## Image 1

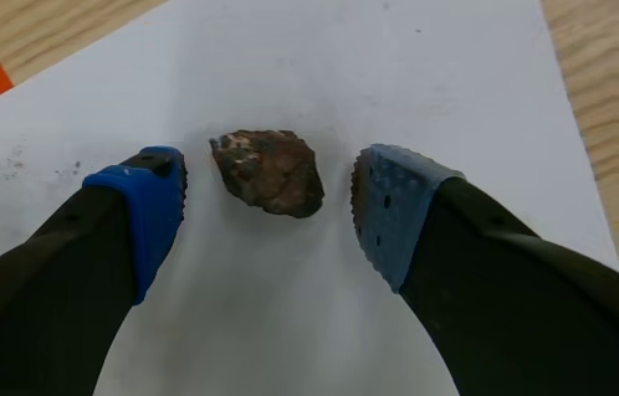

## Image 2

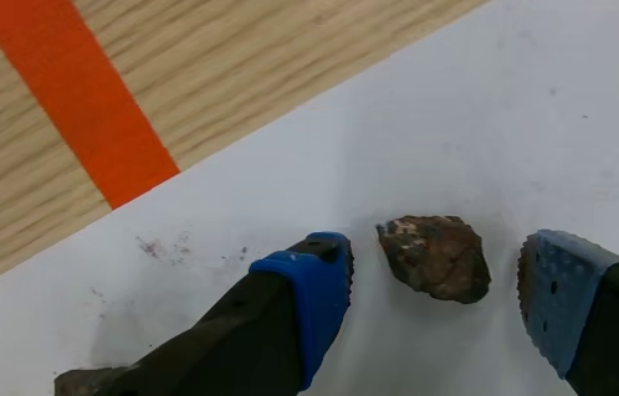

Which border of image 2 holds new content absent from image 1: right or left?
Left.
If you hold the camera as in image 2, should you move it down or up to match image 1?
Down.
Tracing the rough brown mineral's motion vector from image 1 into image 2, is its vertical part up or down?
Down.
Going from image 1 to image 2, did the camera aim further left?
Yes.
